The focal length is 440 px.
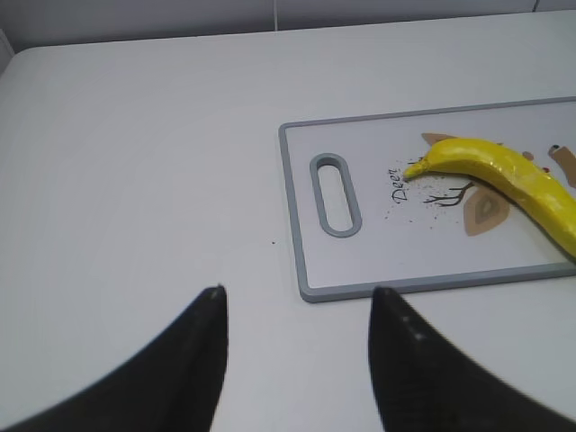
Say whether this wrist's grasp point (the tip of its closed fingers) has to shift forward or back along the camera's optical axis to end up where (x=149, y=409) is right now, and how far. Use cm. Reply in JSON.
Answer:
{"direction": "back", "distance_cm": 4.2}

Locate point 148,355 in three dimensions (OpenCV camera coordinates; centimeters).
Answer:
(-2.7, 2.9, 8.5)

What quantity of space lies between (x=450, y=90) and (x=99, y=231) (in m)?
0.437

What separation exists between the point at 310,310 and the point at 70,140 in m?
0.351

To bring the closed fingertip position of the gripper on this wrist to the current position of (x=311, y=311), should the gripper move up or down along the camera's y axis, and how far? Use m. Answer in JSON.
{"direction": "down", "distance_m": 0.058}

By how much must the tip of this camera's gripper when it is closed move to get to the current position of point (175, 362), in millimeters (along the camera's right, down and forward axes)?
(-25, -1, -32)

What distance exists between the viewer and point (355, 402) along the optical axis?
32.0 centimetres

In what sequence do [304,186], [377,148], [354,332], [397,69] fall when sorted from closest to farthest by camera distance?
[354,332]
[304,186]
[377,148]
[397,69]

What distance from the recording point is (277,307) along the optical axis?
371mm

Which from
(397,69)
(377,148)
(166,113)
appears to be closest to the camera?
(377,148)

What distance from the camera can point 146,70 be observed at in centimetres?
60.8

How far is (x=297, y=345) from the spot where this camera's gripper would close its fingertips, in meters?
0.243

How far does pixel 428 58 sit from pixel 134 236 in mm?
443

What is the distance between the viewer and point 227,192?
0.457 metres

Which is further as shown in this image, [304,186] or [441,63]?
[441,63]

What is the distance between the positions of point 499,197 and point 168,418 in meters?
0.418

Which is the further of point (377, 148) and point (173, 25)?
point (173, 25)

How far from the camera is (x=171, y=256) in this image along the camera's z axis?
40.8 centimetres

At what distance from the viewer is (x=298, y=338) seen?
1.159 feet

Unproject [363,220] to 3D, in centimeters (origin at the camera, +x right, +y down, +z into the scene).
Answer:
(7.0, 1.6, 42.0)

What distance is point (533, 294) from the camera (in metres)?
0.371

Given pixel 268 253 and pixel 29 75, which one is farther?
pixel 29 75

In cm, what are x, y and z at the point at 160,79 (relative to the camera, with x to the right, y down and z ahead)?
(-17.3, -16.5, 59.3)

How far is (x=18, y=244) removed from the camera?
42.4 centimetres

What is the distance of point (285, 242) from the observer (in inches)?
16.28

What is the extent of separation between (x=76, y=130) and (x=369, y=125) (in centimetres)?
34.6

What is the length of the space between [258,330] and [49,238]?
0.228 meters
